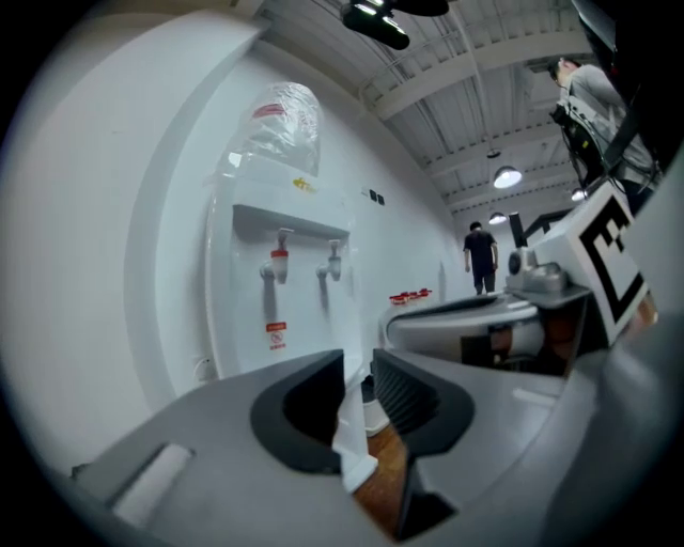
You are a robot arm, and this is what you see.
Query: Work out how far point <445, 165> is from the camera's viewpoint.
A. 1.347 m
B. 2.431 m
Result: B
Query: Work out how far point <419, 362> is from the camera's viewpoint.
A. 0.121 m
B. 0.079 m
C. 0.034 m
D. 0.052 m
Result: B
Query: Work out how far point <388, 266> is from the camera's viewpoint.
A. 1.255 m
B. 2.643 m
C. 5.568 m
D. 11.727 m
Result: A
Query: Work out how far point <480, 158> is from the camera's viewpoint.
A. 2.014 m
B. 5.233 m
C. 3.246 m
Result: A
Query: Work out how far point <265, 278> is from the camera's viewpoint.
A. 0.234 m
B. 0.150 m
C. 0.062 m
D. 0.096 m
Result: A
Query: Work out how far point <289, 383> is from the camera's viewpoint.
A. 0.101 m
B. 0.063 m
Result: B
